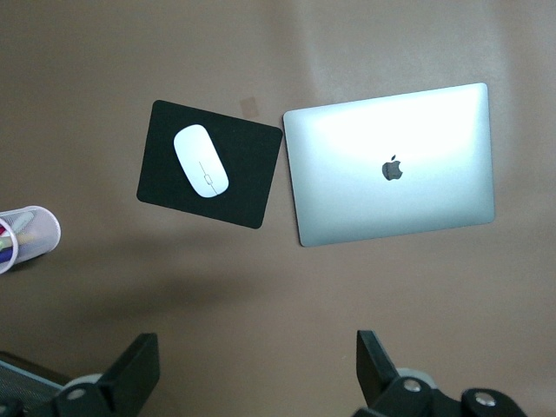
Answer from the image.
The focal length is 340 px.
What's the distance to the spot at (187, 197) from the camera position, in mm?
533 millimetres.

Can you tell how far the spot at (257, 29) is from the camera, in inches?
19.4 inches.

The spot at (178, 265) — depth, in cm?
55.2 centimetres.

